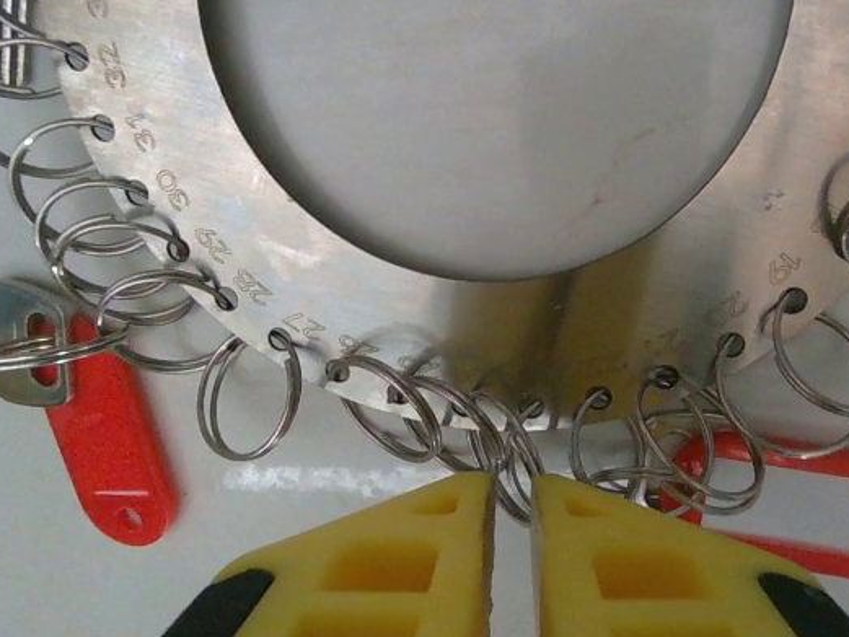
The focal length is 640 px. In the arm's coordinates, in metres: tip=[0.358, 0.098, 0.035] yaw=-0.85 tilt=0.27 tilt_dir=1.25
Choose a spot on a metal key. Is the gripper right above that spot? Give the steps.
Metal key: pixel (21, 320)
Where the gripper would land: (526, 444)
Error right in the picture: about -0.099 m
Error up in the picture: about 0.016 m
Picture right, in the arm's axes = (cos(yaw), sin(yaw)) = (cos(-0.85), sin(-0.85)) = (0.660, -0.751)
Picture up, in the arm's axes = (-sin(yaw), cos(yaw)) = (0.751, 0.660)
Move = error right * picture right + error up * picture up = -0.099 * (0.660, -0.751) + 0.016 * (0.751, 0.660) = (-0.053, 0.085) m
Goal = tip + move = (0.358, 0.098) + (-0.053, 0.085) = (0.305, 0.183) m
Distance to move = sqrt((-0.053)^2 + 0.085^2) = 0.100 m
Lined up (within 0.02 m)? 0.100 >= 0.02, so no
